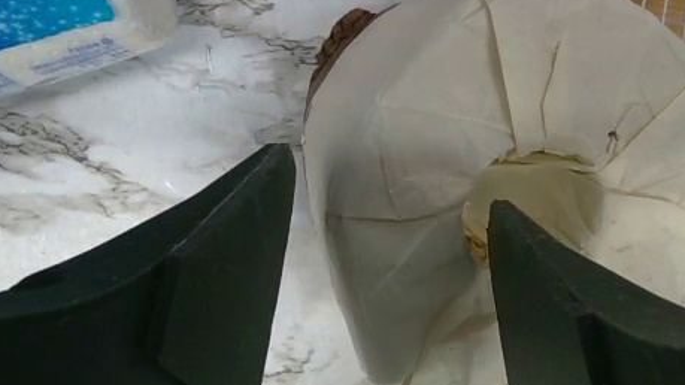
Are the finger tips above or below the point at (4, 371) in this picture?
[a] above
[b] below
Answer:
[a]
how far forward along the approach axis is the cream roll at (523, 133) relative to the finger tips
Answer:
0.8 cm
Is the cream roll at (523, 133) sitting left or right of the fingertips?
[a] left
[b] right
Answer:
[b]
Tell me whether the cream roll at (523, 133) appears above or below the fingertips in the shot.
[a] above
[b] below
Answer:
[a]
